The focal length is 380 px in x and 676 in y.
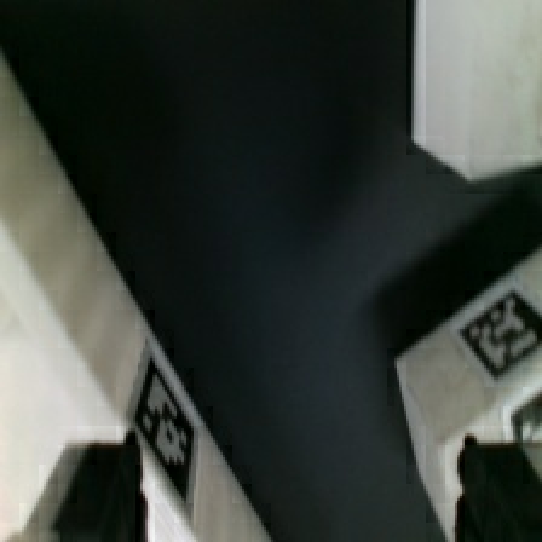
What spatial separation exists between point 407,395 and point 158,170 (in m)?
0.091

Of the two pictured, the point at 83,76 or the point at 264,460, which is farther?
the point at 264,460

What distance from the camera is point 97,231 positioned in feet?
0.376

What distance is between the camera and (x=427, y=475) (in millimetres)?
130

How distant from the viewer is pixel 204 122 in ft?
0.369

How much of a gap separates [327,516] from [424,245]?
6.7cm

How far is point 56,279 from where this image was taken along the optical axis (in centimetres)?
9.2

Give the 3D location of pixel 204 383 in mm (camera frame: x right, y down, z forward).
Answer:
(-24, 22, 128)

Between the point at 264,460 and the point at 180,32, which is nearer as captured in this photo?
the point at 180,32

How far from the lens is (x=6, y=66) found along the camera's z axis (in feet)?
0.338

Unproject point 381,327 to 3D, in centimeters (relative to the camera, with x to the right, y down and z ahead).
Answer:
(3.7, 1.2, 13.2)

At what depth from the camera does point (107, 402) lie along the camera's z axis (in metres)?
0.093

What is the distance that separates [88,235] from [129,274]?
0.013m

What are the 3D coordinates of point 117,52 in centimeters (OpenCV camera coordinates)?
(-4.4, -3.3, 10.6)

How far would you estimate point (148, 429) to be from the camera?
0.104 m

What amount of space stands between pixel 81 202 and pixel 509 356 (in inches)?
5.07

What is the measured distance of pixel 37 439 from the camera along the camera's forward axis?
122 millimetres

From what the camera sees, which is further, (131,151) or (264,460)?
(264,460)

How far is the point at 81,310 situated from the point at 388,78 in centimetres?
9.4

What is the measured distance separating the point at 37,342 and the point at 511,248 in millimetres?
143

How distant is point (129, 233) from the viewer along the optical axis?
116 mm
